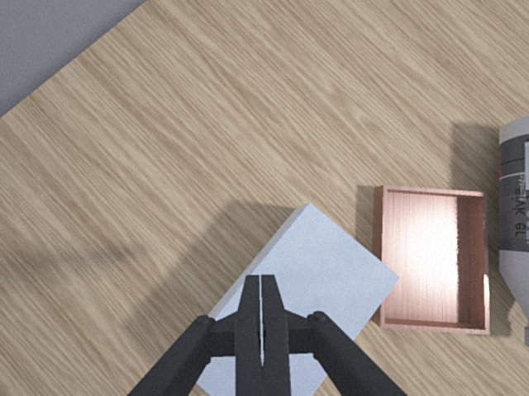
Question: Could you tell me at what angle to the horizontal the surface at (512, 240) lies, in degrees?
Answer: 89 degrees

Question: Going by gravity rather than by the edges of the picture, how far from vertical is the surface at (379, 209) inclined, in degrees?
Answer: 2 degrees

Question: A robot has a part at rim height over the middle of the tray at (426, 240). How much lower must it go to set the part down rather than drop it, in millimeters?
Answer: 16 millimetres

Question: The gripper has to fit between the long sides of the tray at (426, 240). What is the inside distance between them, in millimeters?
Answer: 83 millimetres

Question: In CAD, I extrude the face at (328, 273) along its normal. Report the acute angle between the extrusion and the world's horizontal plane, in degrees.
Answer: 90 degrees

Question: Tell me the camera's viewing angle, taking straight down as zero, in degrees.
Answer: 7 degrees

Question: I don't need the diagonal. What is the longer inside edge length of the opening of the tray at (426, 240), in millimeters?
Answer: 110 millimetres

